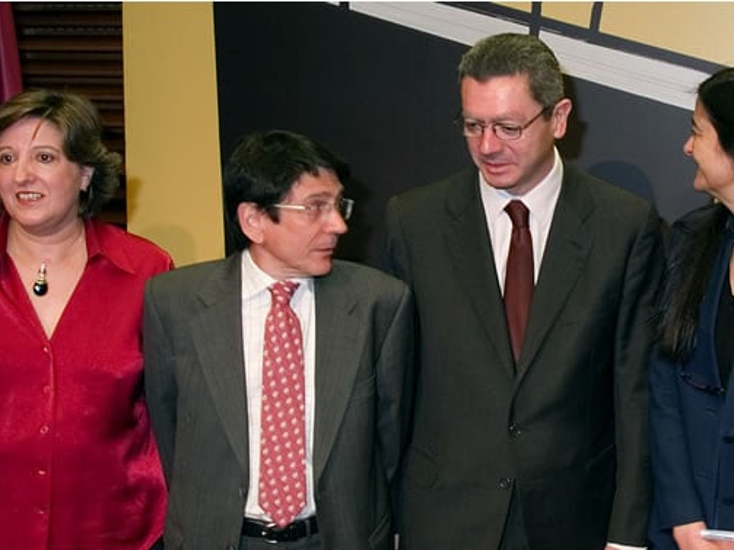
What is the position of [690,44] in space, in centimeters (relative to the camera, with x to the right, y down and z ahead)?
(98, -70, 340)

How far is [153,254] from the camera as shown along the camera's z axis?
2946 millimetres

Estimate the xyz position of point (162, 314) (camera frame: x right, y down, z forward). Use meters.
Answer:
(-0.48, 0.09, 2.68)

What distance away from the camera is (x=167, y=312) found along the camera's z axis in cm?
267

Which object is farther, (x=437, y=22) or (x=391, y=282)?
(x=437, y=22)

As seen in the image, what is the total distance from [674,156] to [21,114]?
6.24 ft

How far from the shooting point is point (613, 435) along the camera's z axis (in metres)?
2.74

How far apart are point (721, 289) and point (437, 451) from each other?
76 cm

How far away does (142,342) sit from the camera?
9.26 ft

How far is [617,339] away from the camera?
2.64 m

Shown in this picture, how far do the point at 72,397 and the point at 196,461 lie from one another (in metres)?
0.37

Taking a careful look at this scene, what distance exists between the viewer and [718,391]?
249 cm

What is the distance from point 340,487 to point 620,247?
0.85 m

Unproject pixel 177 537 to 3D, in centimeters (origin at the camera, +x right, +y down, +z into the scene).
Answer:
(-43, 60, 261)

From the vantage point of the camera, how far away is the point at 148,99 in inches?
155

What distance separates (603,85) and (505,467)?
1.42 m

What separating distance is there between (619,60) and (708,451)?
4.70ft

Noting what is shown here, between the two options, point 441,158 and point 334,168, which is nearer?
point 334,168

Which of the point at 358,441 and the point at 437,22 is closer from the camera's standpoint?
the point at 358,441

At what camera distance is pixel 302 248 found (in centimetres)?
262

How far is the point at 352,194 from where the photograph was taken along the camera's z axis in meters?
3.75
